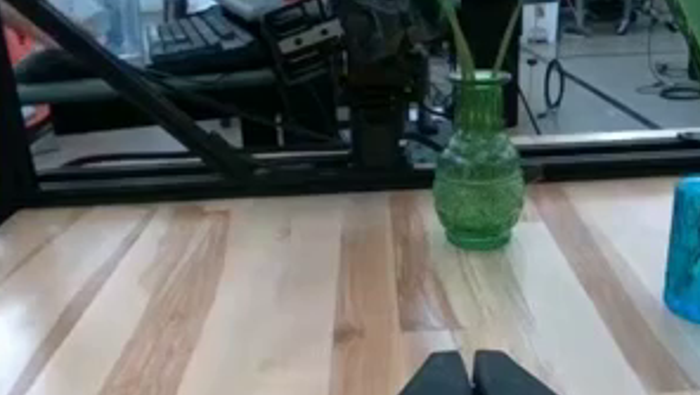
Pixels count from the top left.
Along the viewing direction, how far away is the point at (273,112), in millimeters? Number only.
1089

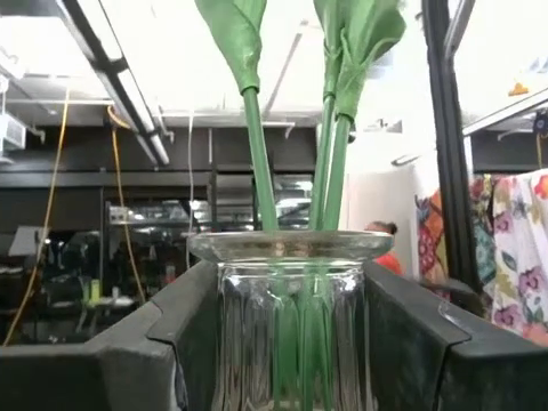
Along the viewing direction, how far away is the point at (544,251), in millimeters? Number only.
2199

